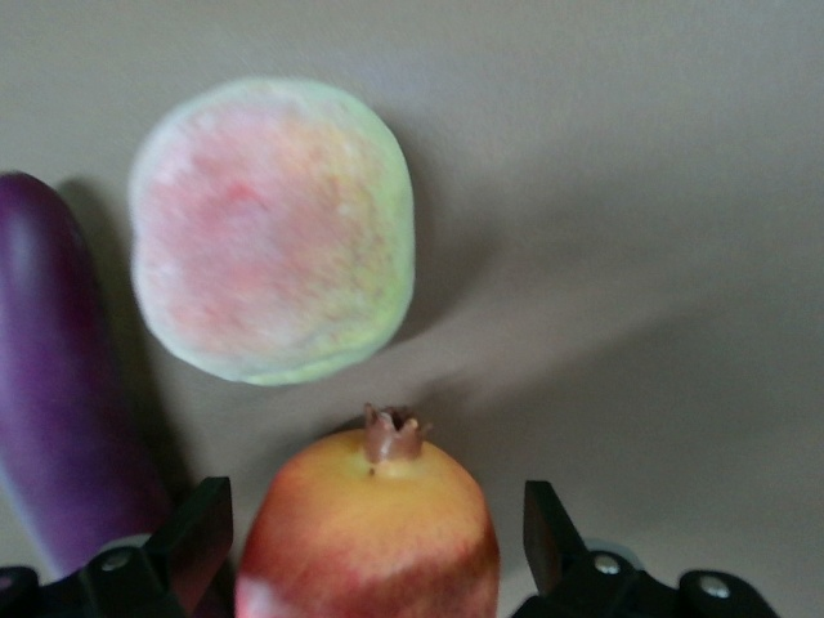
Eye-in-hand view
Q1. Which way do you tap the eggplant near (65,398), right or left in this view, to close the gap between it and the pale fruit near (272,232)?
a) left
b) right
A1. b) right

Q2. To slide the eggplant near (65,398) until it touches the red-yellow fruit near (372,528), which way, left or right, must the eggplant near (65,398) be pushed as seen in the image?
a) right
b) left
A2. a) right

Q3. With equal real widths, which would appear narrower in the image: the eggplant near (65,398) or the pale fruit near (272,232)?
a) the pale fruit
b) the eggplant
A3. b) the eggplant

